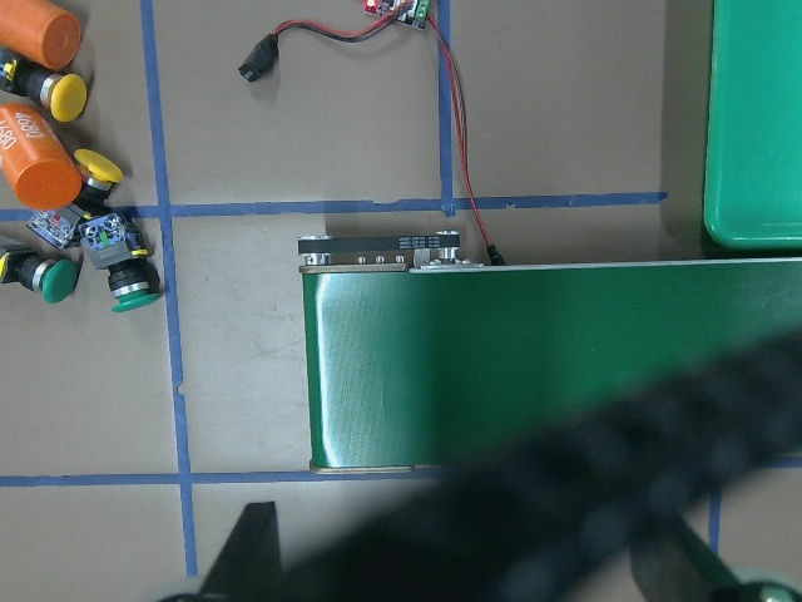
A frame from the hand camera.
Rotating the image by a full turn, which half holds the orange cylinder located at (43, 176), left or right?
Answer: Left
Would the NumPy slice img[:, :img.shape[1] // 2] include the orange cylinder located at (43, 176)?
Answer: Yes
